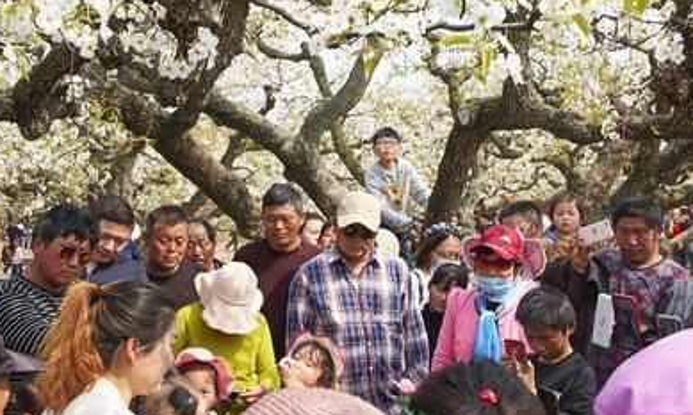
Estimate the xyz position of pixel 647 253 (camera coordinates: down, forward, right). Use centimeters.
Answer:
(20, 485, 136)

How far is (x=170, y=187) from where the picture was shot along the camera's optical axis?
2292 cm

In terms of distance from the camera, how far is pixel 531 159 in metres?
18.4

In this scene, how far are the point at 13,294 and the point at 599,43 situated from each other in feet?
21.9

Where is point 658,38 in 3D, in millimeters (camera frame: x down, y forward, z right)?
(-1478, 9210, 2706)

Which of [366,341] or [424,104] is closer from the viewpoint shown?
[366,341]

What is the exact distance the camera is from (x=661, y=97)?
9.58 meters

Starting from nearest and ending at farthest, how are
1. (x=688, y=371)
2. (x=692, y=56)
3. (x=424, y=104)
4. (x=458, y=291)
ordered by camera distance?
(x=688, y=371) → (x=458, y=291) → (x=692, y=56) → (x=424, y=104)

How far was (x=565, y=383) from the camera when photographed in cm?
407

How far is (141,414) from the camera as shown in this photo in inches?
129

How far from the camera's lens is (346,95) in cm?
1029

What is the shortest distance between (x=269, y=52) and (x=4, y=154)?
39.8 ft

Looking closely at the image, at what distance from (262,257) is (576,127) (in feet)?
17.4

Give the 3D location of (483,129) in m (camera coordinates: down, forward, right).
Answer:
(-0.75, 10.05, 1.31)

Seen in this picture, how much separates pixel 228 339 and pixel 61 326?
5.30 ft

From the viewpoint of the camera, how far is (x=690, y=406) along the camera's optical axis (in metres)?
1.89

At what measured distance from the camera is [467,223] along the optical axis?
40.2 ft

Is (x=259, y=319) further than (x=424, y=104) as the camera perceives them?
No

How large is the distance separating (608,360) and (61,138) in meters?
15.7

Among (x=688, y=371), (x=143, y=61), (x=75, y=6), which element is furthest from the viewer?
(x=143, y=61)

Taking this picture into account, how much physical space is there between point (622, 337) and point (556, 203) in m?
2.11

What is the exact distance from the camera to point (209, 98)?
9.41 meters
